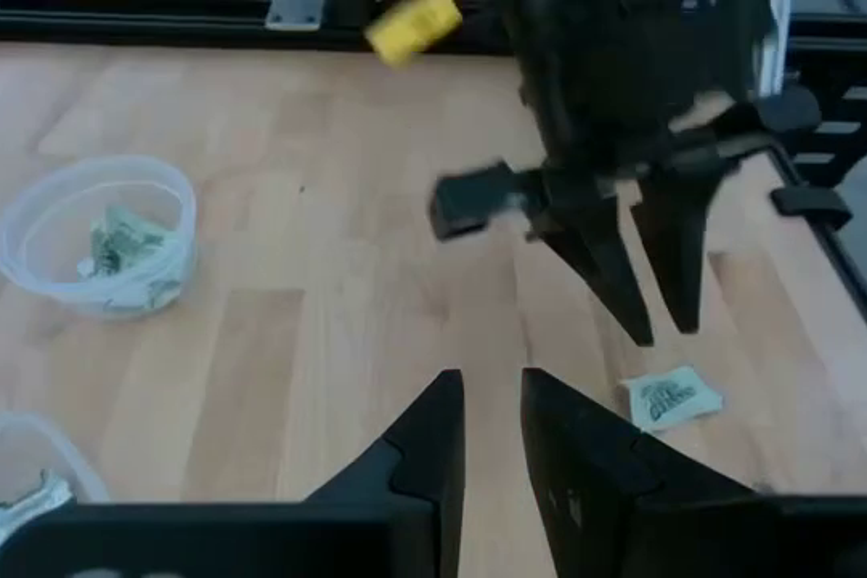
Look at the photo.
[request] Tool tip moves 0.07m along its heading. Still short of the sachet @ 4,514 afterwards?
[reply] yep
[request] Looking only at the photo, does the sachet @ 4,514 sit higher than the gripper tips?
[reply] nope
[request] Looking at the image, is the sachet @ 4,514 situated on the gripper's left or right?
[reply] left
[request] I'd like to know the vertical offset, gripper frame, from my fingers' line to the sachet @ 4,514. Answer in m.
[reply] 0.129m down
